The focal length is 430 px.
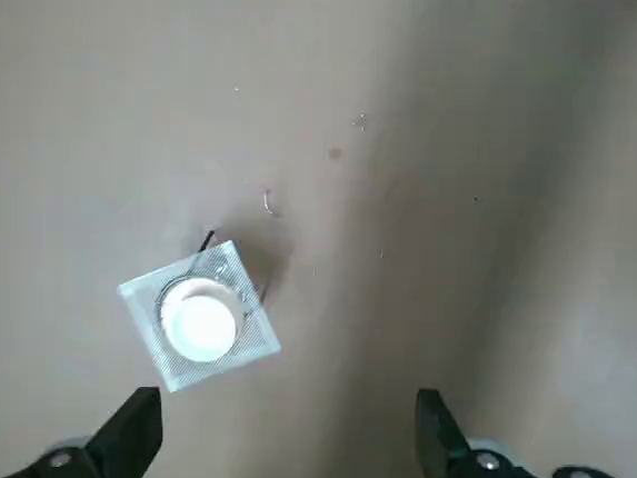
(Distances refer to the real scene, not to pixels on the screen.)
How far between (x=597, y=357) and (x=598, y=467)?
0.179m

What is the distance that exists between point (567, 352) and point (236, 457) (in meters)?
0.494

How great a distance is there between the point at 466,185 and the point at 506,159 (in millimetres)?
60

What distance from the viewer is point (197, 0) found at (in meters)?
0.512

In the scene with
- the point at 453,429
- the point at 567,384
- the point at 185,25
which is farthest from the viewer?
the point at 567,384

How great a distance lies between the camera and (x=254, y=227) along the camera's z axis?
1.822 ft

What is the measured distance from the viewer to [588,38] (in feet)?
1.761

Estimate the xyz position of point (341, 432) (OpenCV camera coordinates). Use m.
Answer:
(0.034, 0.279, 0.607)

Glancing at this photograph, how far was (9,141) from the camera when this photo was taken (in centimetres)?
52.6

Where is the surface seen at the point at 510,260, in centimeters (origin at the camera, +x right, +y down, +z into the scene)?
(25.6, 2.9, 57.4)

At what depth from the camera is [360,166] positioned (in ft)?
1.799

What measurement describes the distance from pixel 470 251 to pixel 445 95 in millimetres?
202

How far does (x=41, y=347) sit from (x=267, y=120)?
429mm

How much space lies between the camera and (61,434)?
0.592 m

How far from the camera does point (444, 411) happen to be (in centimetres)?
11.9

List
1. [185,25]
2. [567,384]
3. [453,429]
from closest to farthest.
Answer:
[453,429]
[185,25]
[567,384]

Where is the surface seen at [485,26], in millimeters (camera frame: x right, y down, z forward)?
(202, -257, 530)

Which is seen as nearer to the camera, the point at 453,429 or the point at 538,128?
the point at 453,429

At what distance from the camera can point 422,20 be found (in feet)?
1.725

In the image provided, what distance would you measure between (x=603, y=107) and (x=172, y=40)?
0.538m

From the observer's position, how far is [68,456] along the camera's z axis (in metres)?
0.095

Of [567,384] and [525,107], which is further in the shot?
[567,384]

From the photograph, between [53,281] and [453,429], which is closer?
[453,429]
